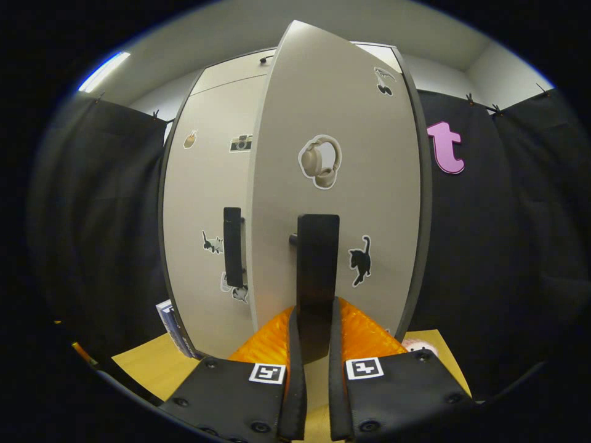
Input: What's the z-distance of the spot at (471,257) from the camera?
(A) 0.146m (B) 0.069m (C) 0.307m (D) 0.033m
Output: (C)
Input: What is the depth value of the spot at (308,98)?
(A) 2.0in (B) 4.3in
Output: (B)
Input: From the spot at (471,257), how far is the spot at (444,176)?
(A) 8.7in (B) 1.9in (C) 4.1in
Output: (A)
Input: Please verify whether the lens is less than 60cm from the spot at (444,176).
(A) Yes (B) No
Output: (A)
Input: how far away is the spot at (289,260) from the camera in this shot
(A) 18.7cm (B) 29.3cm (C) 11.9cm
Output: (C)
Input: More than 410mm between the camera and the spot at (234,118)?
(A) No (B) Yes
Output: (A)
